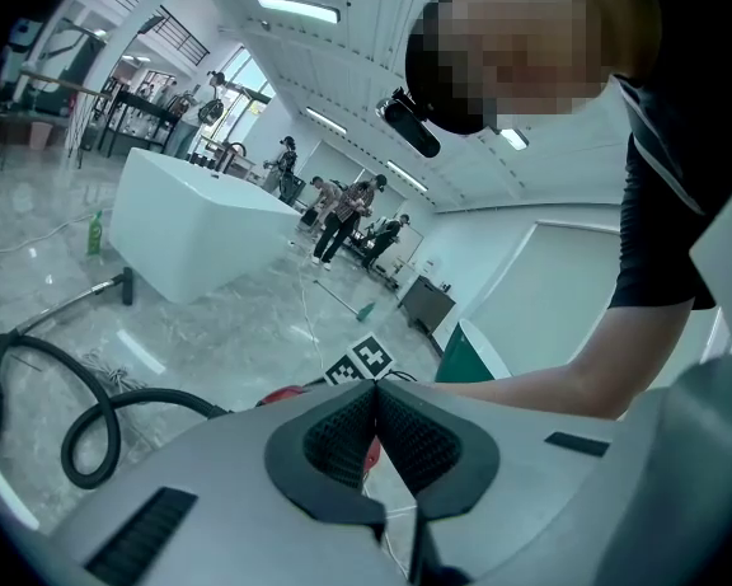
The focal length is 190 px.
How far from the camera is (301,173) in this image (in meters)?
4.634

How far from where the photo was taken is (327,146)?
441.6 cm

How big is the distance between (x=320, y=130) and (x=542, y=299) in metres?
6.151

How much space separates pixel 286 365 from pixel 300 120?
245.72 inches

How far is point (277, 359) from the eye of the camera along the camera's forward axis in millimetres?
973

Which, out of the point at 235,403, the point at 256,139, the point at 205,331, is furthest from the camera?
the point at 256,139

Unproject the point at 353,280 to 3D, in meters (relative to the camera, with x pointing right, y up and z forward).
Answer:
(-0.212, 0.222, 3.338)

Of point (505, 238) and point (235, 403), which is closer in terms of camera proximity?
point (235, 403)

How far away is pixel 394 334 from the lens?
2.314 meters

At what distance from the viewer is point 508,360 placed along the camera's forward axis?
185.5 cm

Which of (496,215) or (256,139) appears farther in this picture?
(256,139)

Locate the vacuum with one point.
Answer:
(285, 395)

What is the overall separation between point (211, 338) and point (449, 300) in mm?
3035

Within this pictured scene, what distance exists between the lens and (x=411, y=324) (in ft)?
10.294

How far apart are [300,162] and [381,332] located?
5094 millimetres

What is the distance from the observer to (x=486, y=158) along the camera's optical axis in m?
2.146

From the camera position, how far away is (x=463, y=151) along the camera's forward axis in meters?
2.576

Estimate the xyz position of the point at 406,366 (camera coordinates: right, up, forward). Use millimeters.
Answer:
(388, -727, 1800)
